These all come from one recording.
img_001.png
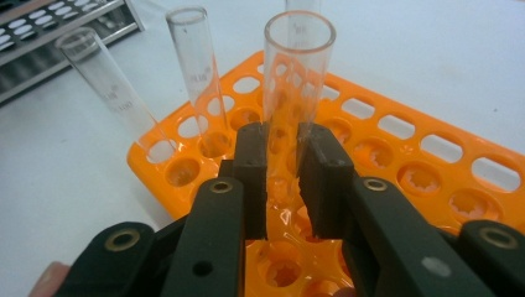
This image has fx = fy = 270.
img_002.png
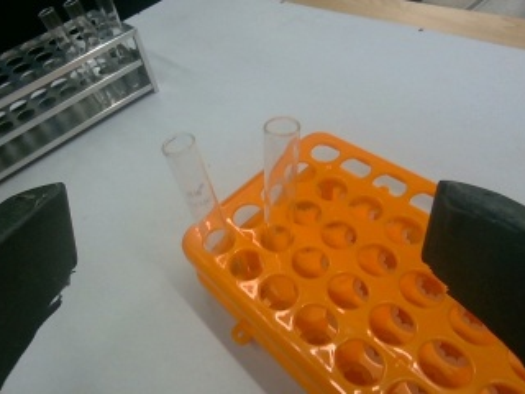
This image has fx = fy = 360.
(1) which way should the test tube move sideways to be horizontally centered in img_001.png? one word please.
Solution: Right
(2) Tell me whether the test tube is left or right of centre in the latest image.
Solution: Left
